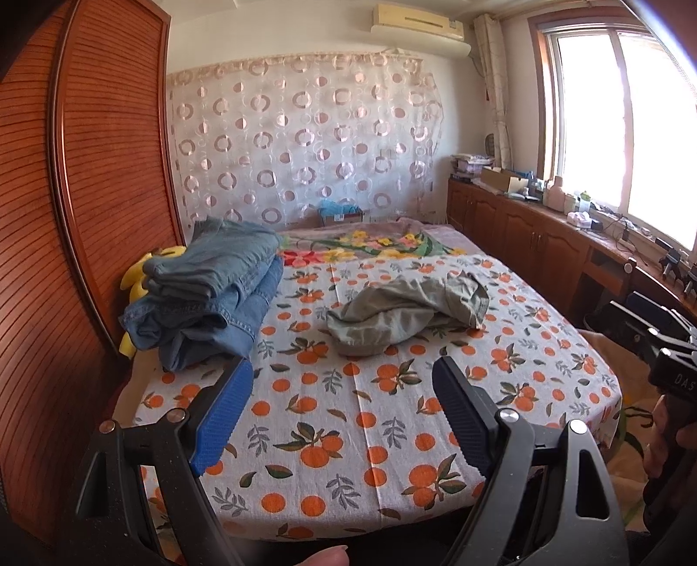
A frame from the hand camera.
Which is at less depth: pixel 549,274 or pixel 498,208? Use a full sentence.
Pixel 549,274 and pixel 498,208 differ in depth, and the closer of them is pixel 549,274.

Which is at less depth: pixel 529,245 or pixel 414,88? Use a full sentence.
Pixel 529,245 and pixel 414,88 differ in depth, and the closer of them is pixel 529,245.

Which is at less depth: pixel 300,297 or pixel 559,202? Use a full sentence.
Pixel 300,297 and pixel 559,202 differ in depth, and the closer of them is pixel 300,297.

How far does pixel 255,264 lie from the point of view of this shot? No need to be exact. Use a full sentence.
In this image, the depth of pixel 255,264 is roughly 0.4 metres.

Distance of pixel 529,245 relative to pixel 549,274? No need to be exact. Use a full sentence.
Measured in 3D, the distance from pixel 549,274 to pixel 529,245 is 0.2 metres.

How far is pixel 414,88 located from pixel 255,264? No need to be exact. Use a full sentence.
Pixel 414,88 and pixel 255,264 are 2.2 metres apart.

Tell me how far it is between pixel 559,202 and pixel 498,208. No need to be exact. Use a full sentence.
The straight-line distance between pixel 559,202 and pixel 498,208 is 0.5 metres.

